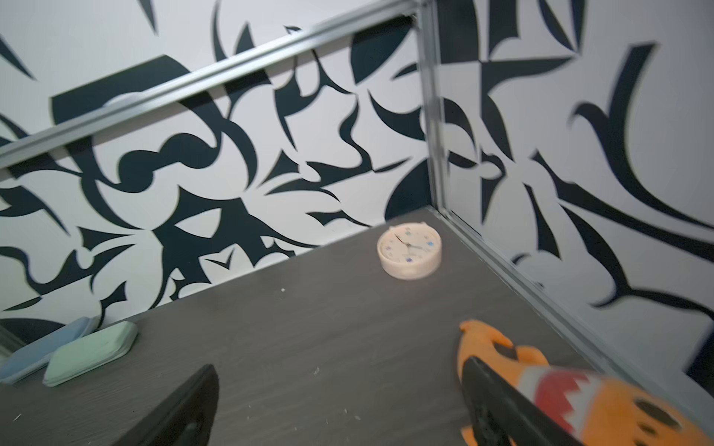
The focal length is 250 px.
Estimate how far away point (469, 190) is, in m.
0.552
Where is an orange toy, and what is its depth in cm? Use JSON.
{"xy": [599, 405], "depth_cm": 19.7}
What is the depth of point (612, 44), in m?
0.236
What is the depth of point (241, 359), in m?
0.438
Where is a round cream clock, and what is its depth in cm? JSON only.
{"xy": [409, 250], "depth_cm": 49.2}
